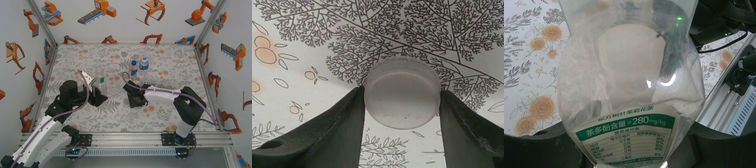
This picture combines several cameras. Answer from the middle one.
Give me the width of the white cap at (402, 92), please.
Options: 25 mm | 17 mm | 37 mm | 56 mm
Answer: 37 mm
